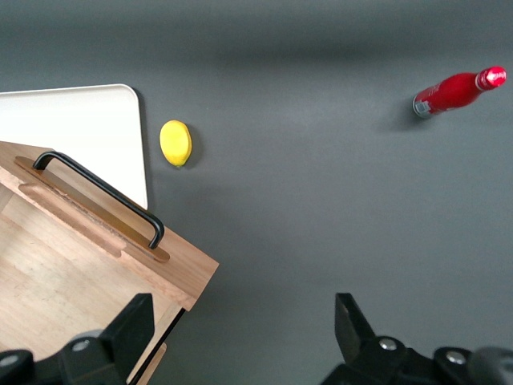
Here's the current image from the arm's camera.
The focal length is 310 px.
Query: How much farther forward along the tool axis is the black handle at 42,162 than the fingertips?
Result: ~15.5 centimeters
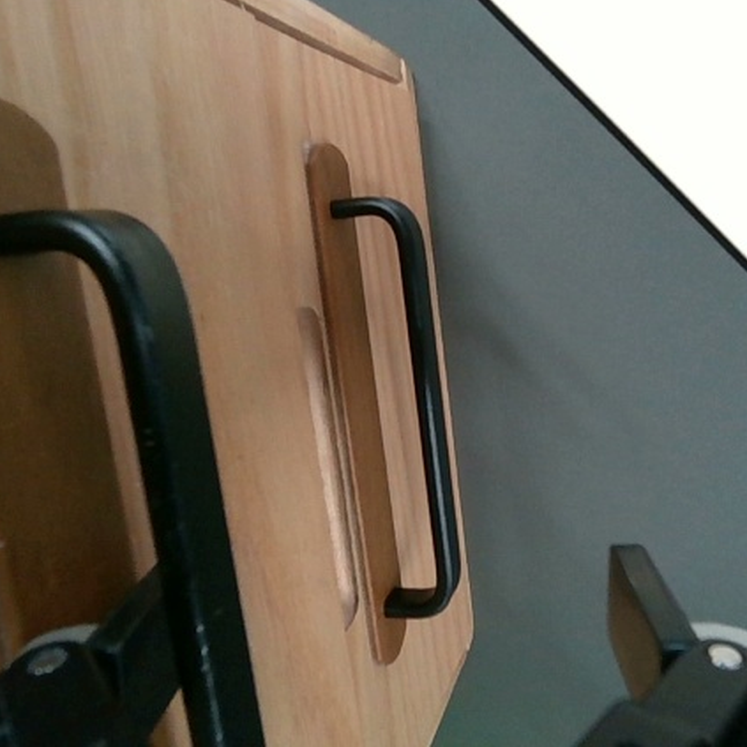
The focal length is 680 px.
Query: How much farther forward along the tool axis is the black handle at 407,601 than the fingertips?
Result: ~11.2 centimeters
